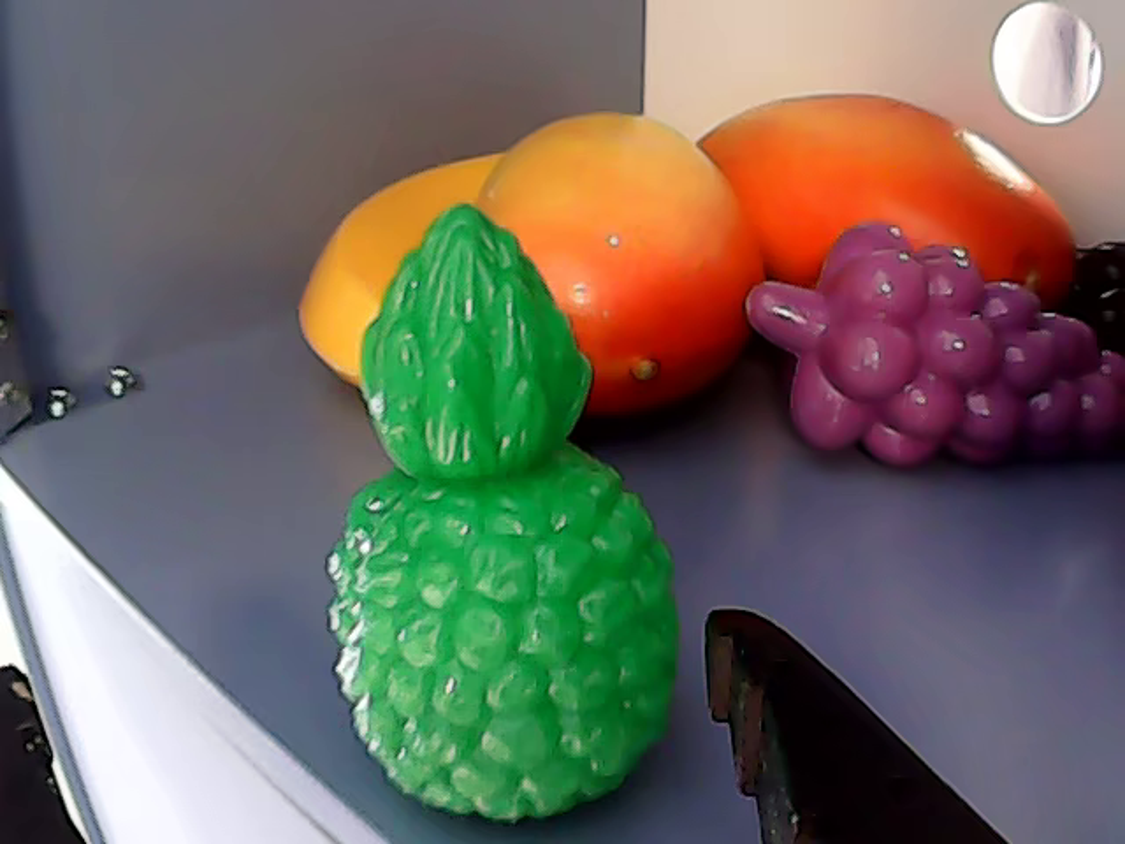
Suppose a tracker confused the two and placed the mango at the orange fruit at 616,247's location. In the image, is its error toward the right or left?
left
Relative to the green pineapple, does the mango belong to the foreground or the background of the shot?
the background
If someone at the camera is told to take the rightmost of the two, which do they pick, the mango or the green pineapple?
the mango
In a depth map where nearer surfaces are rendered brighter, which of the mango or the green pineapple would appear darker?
the mango
